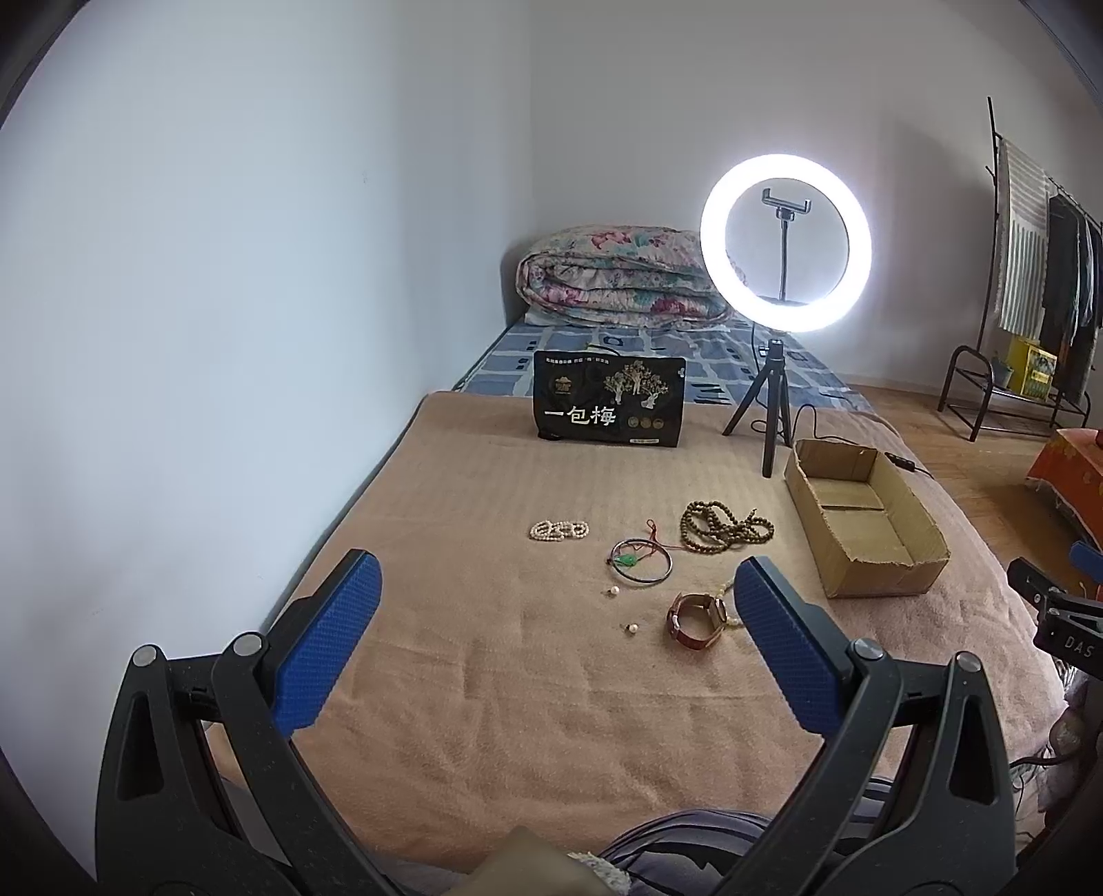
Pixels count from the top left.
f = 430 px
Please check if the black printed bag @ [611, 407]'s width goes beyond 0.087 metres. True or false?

True

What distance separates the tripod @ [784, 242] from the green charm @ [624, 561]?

0.484 metres

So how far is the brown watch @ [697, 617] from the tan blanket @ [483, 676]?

0.215 metres

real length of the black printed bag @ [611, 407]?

0.240 metres

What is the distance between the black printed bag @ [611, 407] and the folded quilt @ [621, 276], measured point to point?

0.782 metres

